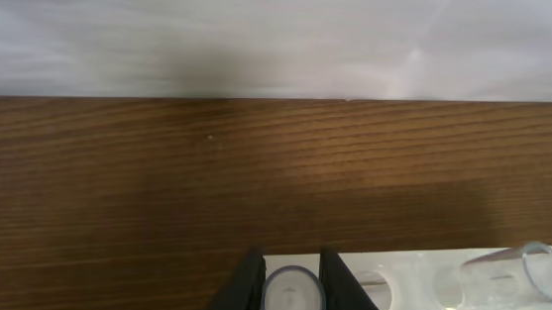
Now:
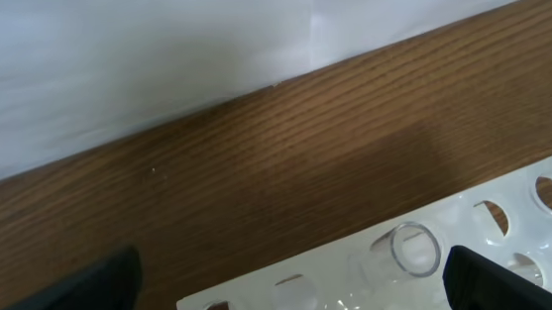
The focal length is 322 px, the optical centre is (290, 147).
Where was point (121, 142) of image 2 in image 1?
[186, 101]
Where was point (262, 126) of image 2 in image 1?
[326, 132]
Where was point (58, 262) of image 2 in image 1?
[88, 194]
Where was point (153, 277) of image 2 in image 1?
[179, 241]
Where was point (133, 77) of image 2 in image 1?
[234, 42]
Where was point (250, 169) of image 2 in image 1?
[305, 169]
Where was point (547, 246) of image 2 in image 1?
out of view
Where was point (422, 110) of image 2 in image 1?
[482, 170]
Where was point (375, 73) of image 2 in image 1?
[443, 121]
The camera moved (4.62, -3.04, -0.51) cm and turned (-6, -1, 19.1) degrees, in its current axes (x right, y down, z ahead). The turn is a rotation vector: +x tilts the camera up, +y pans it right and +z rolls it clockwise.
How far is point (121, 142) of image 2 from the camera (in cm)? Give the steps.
In image 1: (186, 101)
Lens distortion: small
Corrected for the turn = (186, 101) rotated by (6, 1, -19.1) degrees = (176, 103)
Parallax in x = 176 - 121 = 55 px
Pixels from centre = 176 - 290 = -114 px
Depth = (focal length * move right - pixels from centre * move ahead) / parallax = (322 * 4.62 - (-114) * (-0.51)) / 55 = (1487.64 - 58.14) / 55 = 1429.5 / 55 = 26.0 cm
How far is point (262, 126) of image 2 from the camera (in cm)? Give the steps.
In image 1: (326, 132)
Lens distortion: small
Corrected for the turn = (326, 132) rotated by (6, 1, -19.1) degrees = (319, 86)
Parallax in x = 319 - 262 = 57 px
Pixels from centre = 319 - 290 = 29 px
Depth = (focal length * move right - pixels from centre * move ahead) / parallax = (322 * 4.62 - 29 * (-0.51)) / 57 = (1487.64 - (-14.79)) / 57 = 1502.43 / 57 = 26.4 cm
